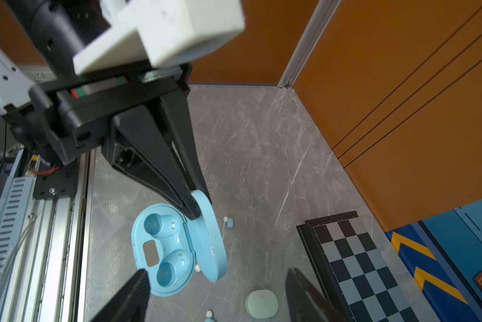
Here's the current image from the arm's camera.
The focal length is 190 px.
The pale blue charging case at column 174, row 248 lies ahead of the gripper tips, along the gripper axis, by 0.039 meters.
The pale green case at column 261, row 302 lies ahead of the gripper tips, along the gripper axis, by 0.147 meters.
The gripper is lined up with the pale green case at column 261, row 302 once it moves 0.082 meters to the right and 0.274 meters down.
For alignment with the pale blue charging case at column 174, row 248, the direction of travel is left.
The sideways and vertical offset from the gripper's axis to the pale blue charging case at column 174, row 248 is 0.030 meters to the left and 0.025 meters down.
